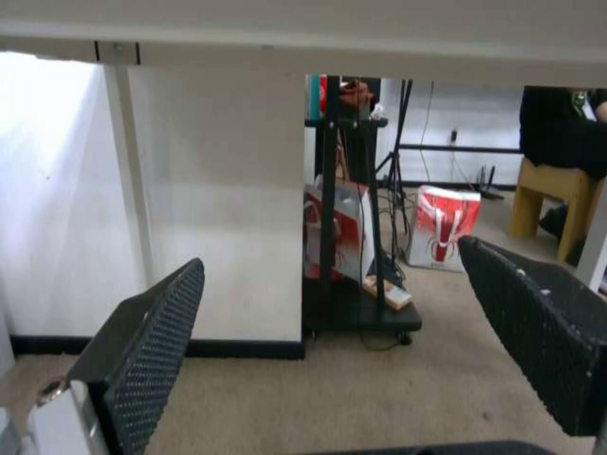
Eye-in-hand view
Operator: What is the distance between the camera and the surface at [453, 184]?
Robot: Approximately 293.3 cm
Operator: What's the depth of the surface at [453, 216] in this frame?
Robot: Approximately 146.1 cm
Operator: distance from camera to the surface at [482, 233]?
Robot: Approximately 201.6 cm
